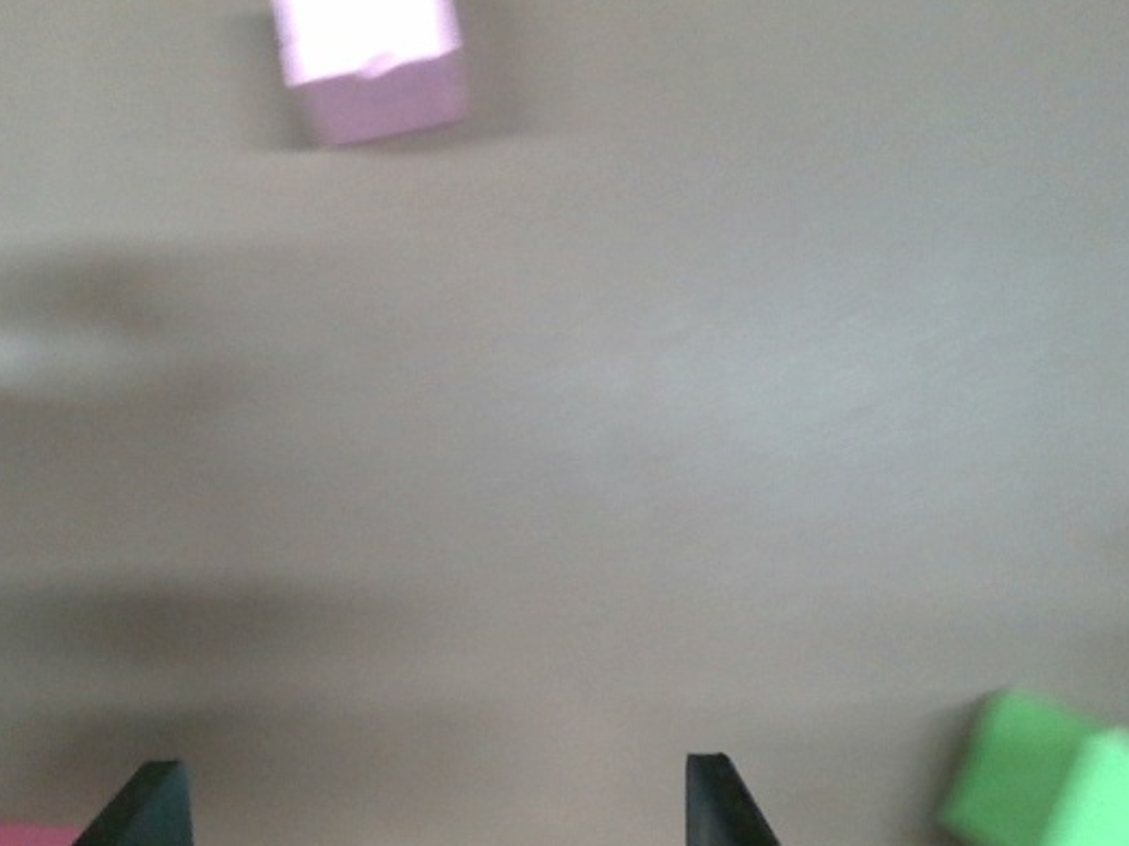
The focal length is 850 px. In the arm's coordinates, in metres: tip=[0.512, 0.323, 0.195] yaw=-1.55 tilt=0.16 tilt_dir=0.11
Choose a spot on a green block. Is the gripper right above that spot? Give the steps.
Green block: at (1064, 799)
Spot straight below the gripper: (474, 621)
Offset right in the picture ≈ 0.217 m
Offset up in the picture ≈ -0.060 m
Picture right, in the arm's axes = (cos(yaw), sin(yaw)) = (cos(-1.55), sin(-1.55)) = (0.021, -1.000)
Picture up, in the arm's axes = (-sin(yaw), cos(yaw)) = (1.000, 0.021)
Move = offset right × picture right + offset up × picture up = 0.217 × (0.021, -1.000) + (-0.060) × (1.000, 0.021) = (-0.055, -0.218) m
Goal = tip + move = (0.512, 0.323) + (-0.055, -0.218) = (0.457, 0.105) m
Distance to move = √((-0.055)² + (-0.218)²) = 0.225 m
Lined up (within 0.02 m)? 0.225 ≥ 0.02, so no
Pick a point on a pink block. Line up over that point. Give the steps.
Pink block: at (364, 1)
Spot straight below the gripper: (474, 621)
Offset right in the picture ≈ -0.037 m
Offset up in the picture ≈ 0.239 m
Picture right, in the arm's axes = (cos(yaw), sin(yaw)) = (cos(-1.55), sin(-1.55)) = (0.021, -1.000)
Picture up, in the arm's axes = (-sin(yaw), cos(yaw)) = (1.000, 0.021)
Move = offset right × picture right + offset up × picture up = -0.037 × (0.021, -1.000) + 0.239 × (1.000, 0.021) = (0.238, 0.042) m
Goal = tip + move = (0.512, 0.323) + (0.238, 0.042) = (0.750, 0.365) m
Distance to move = √(0.238² + 0.042²) = 0.242 m
Already lined up (within 0.02 m)? 0.242 ≥ 0.02, so no
